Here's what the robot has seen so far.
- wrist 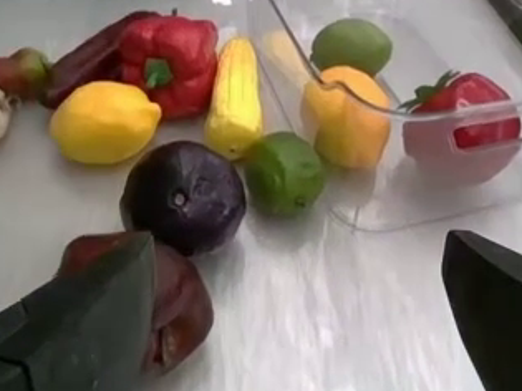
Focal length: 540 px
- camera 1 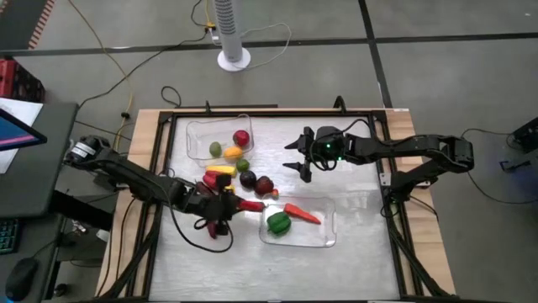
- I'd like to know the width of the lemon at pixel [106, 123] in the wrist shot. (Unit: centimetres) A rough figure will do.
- 7 centimetres.
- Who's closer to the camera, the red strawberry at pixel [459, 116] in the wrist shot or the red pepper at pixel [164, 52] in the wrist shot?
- The red strawberry.
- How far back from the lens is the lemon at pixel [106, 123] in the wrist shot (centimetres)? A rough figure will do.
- 34 centimetres.
